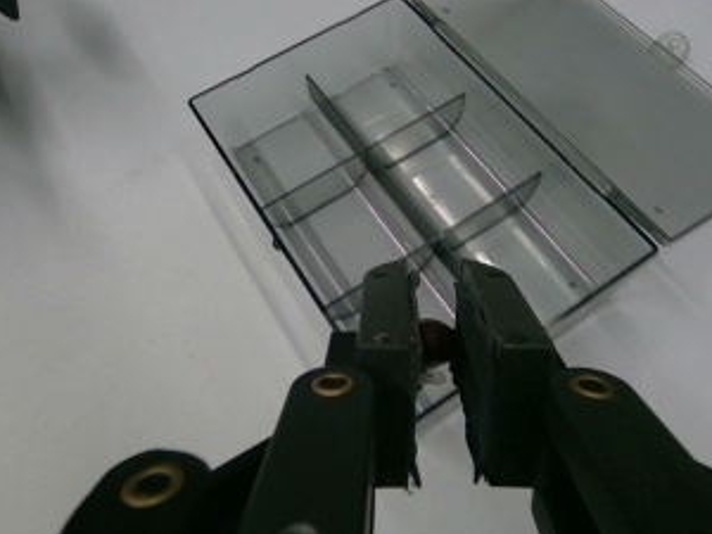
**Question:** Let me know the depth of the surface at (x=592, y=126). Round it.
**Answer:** Estimated at 11 in.

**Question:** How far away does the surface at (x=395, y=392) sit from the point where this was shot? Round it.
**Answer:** It's roughly 3 in from the lens.

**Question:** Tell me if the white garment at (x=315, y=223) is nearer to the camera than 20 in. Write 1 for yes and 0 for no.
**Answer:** I can't spot any white garment.

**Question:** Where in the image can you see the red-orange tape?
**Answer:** I don't see the red-orange tape anywhere in the frame.

